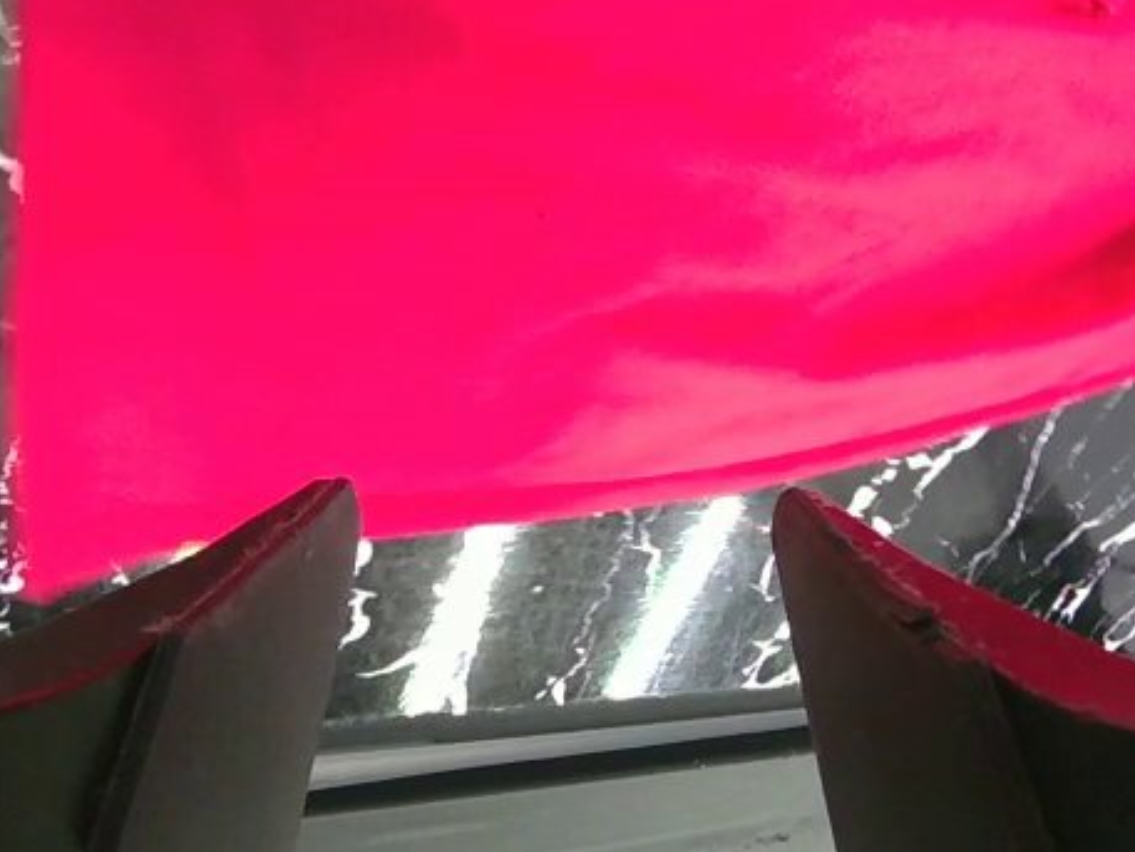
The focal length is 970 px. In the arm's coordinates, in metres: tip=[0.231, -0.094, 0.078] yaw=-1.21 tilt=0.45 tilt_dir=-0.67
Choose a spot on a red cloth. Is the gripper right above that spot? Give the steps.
Red cloth: pixel (515, 150)
Where the gripper would land: (443, 295)
Error right in the image ≈ 0.016 m
Error up in the image ≈ 0.029 m
Image right, in the arm's axes = (cos(yaw), sin(yaw)) = (cos(-1.21), sin(-1.21)) = (0.353, -0.936)
Image up, in the arm's axes = (-sin(yaw), cos(yaw)) = (0.936, 0.353)
Move = error right × image right + error up × image up = 0.016 × (0.353, -0.936) + 0.029 × (0.936, 0.353) = (0.033, -0.005) m
New position = tip + move = (0.231, -0.094) + (0.033, -0.005) = (0.264, -0.099) m
Length of the move = √(0.033² + (-0.005)²) = 0.033 m
Lined up (within 0.02 m)? 0.033 ≥ 0.02, so no
